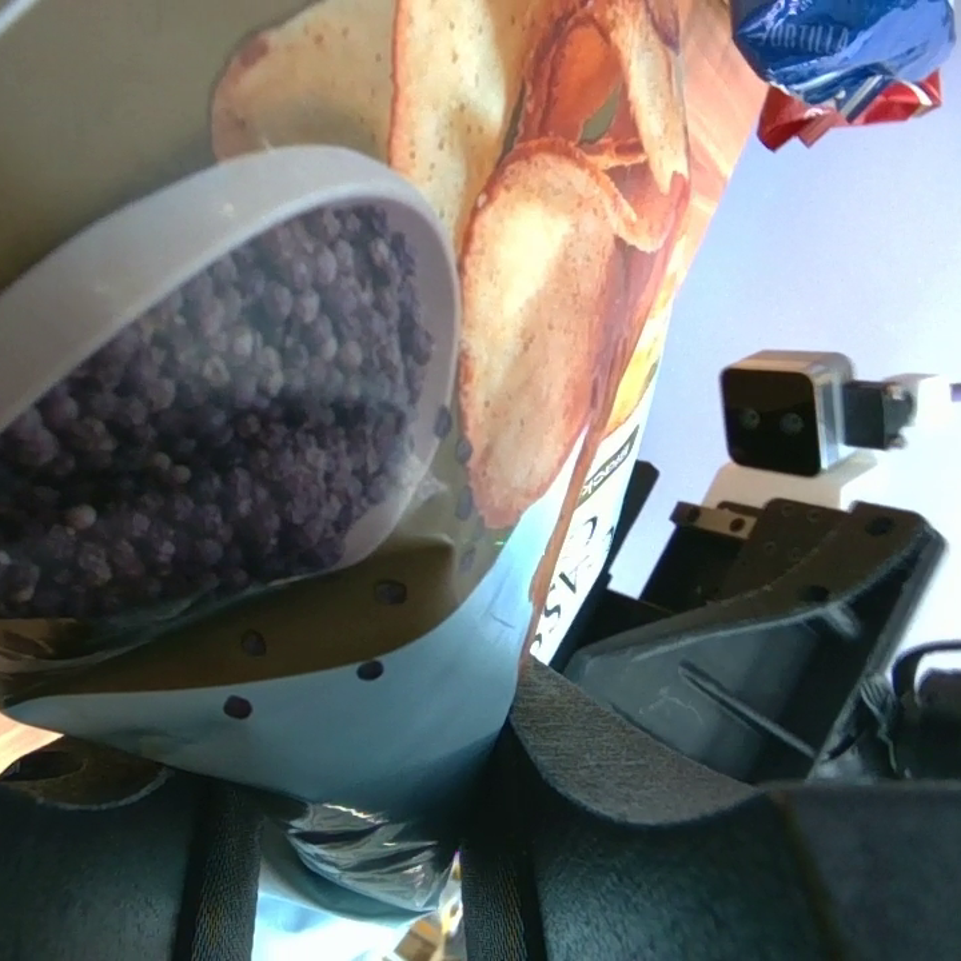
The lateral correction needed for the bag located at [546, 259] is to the right.
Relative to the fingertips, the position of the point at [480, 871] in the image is lower.
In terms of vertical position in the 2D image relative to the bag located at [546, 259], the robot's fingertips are further down.
